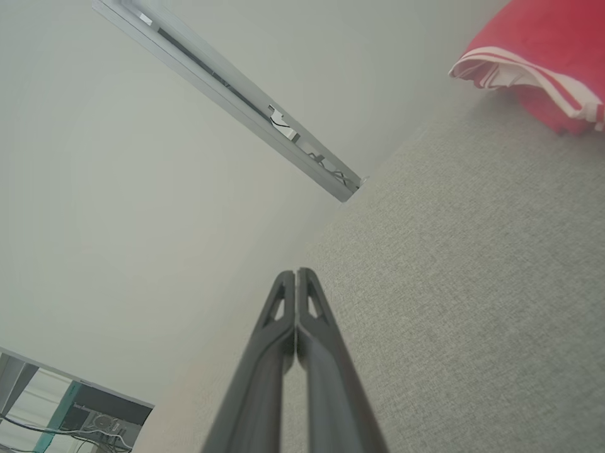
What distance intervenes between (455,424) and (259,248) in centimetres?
64.4

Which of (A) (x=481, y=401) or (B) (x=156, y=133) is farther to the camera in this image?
(B) (x=156, y=133)

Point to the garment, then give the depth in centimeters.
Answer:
(589, 60), 19.2 centimeters

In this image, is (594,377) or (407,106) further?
(407,106)

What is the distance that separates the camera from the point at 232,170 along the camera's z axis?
0.687m

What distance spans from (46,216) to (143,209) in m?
0.229

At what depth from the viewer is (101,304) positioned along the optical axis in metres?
0.809

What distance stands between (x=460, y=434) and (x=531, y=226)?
0.126 meters

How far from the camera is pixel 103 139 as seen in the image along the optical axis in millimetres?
642

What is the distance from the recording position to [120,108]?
622 mm

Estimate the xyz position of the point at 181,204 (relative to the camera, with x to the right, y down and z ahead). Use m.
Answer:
(-0.280, -0.050, 0.710)

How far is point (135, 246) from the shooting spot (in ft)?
2.447

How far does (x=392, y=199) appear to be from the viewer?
32.5 centimetres

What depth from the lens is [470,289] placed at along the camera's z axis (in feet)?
0.629

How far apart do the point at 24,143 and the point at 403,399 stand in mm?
827

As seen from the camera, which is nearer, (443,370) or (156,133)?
(443,370)

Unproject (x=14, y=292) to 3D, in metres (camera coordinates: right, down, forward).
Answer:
(-0.771, 0.174, 0.775)

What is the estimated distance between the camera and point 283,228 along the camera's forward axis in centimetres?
74.7
